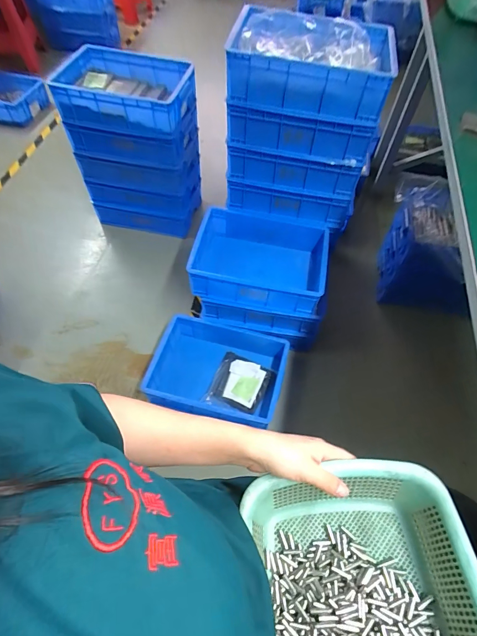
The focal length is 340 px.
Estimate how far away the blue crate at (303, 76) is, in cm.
85.9
